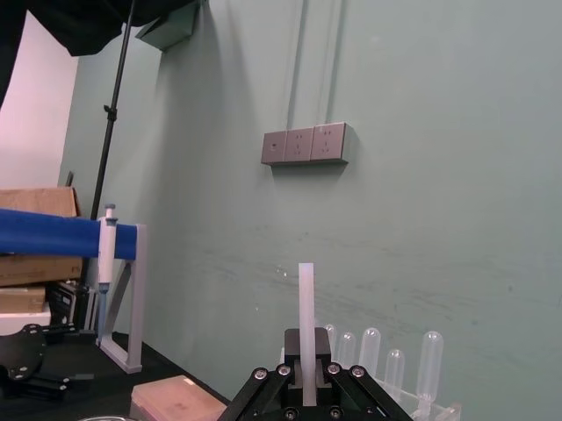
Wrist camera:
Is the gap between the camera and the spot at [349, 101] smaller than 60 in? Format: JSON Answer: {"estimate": true}
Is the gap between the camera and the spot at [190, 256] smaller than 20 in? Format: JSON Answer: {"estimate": false}
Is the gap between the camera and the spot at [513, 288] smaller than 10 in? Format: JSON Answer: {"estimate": false}
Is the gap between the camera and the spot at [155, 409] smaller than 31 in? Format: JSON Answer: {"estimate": true}
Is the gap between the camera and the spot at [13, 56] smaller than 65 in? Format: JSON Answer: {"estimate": true}
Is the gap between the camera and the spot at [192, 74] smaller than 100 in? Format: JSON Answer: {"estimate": true}
